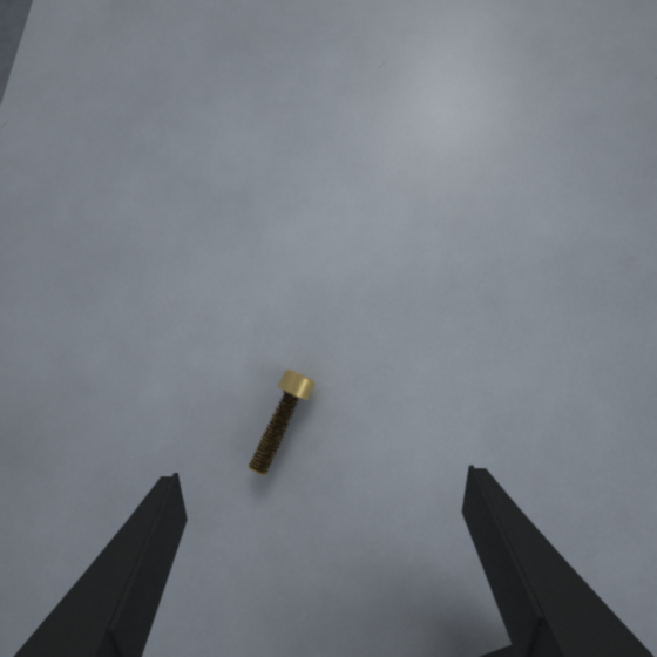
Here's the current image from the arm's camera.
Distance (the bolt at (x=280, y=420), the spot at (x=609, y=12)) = 0.222 m
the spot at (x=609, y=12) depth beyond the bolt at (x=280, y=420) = 0.029 m
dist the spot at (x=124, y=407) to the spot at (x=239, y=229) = 0.090 m
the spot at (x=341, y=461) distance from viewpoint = 0.159 m
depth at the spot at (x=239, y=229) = 0.192 m
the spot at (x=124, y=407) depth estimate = 0.180 m
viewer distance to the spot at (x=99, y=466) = 0.175 m
